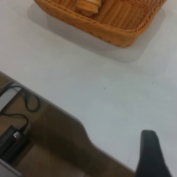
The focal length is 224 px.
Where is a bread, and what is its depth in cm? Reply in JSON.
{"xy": [88, 5], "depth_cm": 49.8}
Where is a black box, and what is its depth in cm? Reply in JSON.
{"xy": [6, 141], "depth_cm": 111.0}
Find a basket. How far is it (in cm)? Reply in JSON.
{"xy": [113, 31], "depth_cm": 41.5}
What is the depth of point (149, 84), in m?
0.469
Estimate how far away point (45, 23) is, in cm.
52.2
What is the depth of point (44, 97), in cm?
44.5
